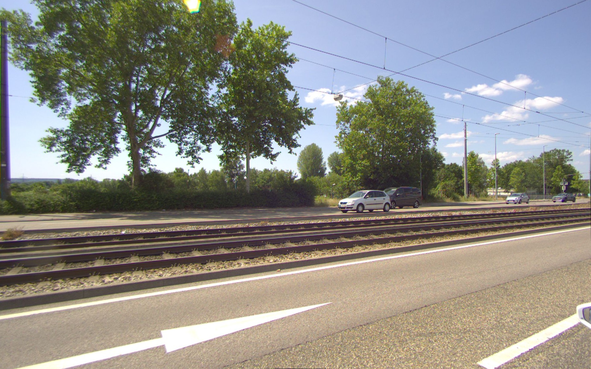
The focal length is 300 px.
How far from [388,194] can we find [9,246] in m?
19.1

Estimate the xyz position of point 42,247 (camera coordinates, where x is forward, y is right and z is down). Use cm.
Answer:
(735, -619, 142)

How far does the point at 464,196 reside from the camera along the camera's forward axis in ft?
157

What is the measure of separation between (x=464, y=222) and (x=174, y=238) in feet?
39.8

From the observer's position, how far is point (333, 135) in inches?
1556

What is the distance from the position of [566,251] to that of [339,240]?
5355 millimetres

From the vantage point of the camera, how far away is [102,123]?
2146cm

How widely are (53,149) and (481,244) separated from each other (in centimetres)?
2613

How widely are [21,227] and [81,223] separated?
1736 millimetres

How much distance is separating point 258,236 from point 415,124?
2969 cm

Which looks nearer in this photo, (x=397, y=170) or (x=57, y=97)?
(x=57, y=97)

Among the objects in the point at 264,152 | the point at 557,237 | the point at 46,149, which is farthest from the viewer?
the point at 264,152

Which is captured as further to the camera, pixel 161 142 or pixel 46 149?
pixel 161 142

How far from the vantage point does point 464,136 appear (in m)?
49.5

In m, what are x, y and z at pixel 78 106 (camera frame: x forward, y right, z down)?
(21.28, -15.41, -5.42)

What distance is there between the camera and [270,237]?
345 inches

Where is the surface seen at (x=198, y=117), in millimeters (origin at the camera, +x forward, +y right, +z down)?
(24212, -7913, -5330)

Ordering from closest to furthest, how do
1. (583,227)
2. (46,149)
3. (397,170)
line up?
(583,227) < (46,149) < (397,170)

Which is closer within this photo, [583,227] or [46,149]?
[583,227]

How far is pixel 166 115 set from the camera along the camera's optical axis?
79.5ft

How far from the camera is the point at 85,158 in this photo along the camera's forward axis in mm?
21348

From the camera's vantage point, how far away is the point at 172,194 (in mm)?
23264

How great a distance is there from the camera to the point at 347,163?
33037mm
